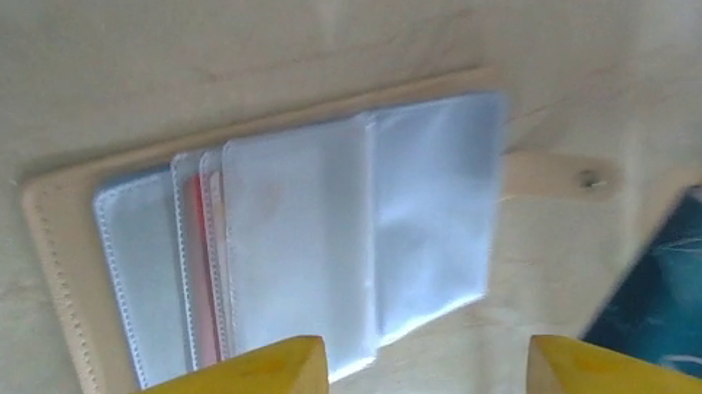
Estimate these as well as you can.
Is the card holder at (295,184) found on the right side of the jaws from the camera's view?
no

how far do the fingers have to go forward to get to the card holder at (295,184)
approx. 8.2 centimetres

